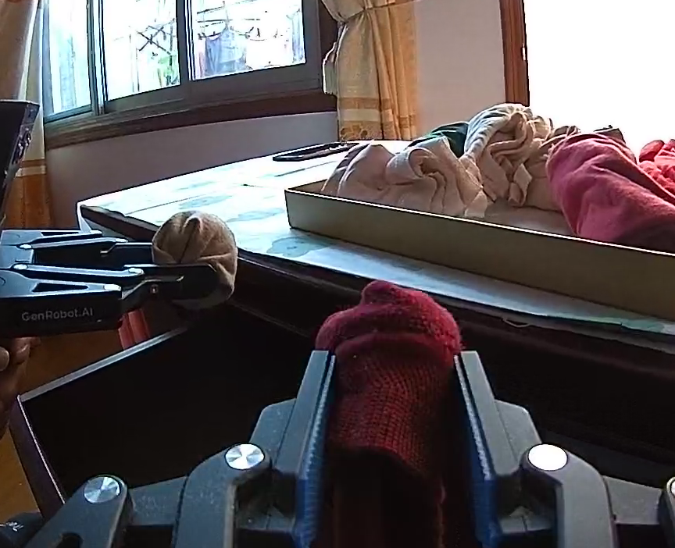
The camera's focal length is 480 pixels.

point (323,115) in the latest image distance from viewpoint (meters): 1.388
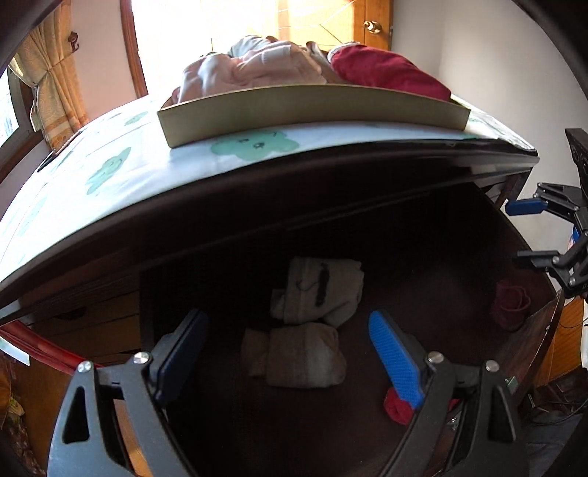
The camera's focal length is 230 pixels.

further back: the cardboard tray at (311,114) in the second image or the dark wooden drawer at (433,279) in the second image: dark wooden drawer
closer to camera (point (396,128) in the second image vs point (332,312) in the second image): point (396,128) in the second image
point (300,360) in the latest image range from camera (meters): 0.157
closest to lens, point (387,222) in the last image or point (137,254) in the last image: point (137,254) in the last image
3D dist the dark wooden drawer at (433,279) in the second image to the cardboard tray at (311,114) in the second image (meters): 0.238
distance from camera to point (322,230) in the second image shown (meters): 0.281
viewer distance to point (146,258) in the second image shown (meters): 0.115
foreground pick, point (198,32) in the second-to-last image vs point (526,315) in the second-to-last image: point (526,315) in the second-to-last image
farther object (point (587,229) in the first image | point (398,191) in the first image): point (398,191) in the first image
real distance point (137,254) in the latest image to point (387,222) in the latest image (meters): 0.303
